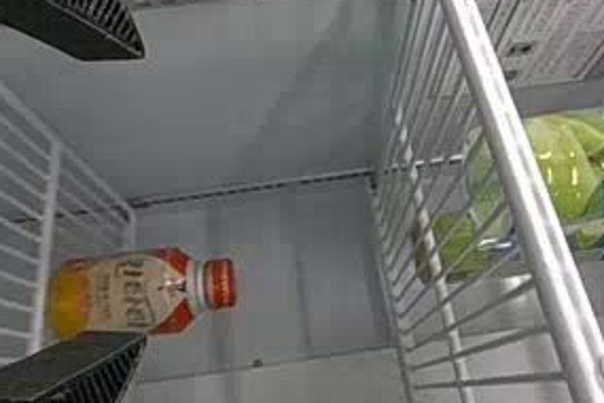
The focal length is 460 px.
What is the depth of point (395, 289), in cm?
47.8
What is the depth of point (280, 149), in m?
0.45
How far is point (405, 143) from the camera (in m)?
0.36
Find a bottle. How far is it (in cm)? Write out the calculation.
Position in the image: (140, 291)
Edges: (49, 294), (233, 289)
Size in pixels = sqrt((233 - 49)^2 + (294 - 289)^2) = 184 px
Real size: about 12.8 cm
Depth = focal length * real size / size in pixels = 460 * 12.8 / 184 = 32.0 cm
